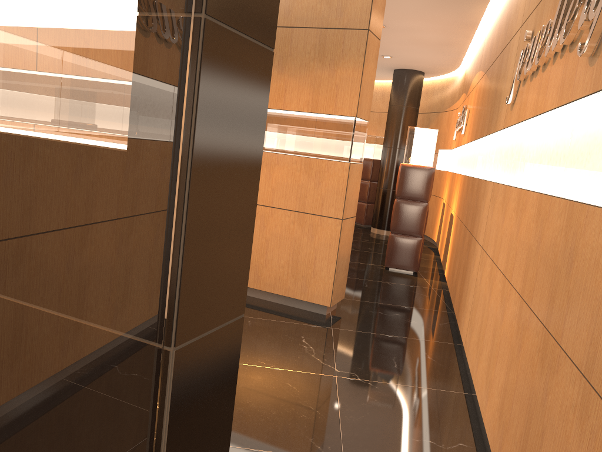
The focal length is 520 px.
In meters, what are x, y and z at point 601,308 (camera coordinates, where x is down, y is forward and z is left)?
(0.24, 1.56, -0.90)

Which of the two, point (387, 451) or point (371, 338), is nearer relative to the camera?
point (387, 451)

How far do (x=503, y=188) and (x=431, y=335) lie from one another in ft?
5.72

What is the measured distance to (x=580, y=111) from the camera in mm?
2078

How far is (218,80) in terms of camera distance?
140 centimetres

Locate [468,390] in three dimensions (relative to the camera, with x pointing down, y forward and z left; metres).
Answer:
(1.15, 3.65, -1.18)

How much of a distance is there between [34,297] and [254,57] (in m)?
0.97

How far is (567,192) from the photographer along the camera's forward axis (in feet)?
6.84

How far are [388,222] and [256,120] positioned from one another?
9.19 metres

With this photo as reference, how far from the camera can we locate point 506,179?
350 cm

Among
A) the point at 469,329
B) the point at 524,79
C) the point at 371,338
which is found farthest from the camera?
the point at 371,338

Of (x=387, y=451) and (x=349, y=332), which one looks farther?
(x=349, y=332)

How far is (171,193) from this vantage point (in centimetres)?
133

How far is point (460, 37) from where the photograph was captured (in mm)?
7268

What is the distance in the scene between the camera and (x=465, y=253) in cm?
509

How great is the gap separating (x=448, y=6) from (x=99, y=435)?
5.98m

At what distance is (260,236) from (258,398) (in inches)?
84.5

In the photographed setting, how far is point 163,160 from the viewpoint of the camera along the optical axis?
126 cm

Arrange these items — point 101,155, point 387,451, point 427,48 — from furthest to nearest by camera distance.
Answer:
point 427,48 → point 387,451 → point 101,155

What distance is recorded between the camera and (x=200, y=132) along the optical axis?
1363mm

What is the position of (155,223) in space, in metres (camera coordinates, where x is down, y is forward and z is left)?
(-0.01, 1.27, 0.35)

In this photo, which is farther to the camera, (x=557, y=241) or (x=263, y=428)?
(x=263, y=428)

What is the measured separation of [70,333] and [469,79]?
7.97 m
